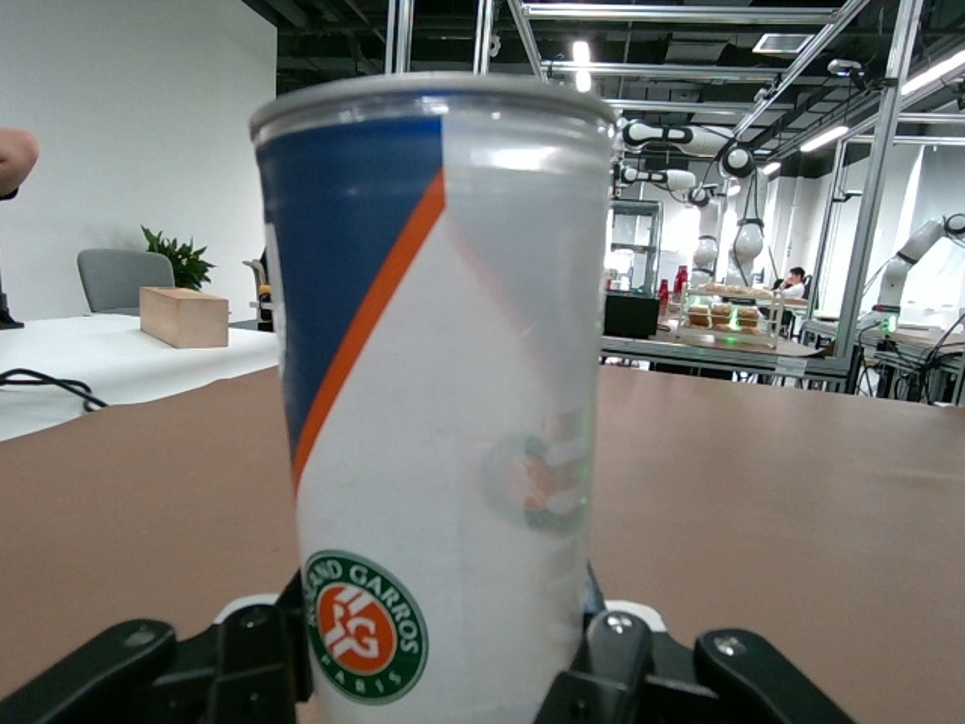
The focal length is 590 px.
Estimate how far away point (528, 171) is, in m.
0.088
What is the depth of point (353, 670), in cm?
10.7
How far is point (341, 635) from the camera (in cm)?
10.7
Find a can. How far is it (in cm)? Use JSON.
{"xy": [438, 202], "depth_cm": 8.7}
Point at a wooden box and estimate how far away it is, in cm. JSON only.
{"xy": [186, 317], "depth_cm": 108.0}
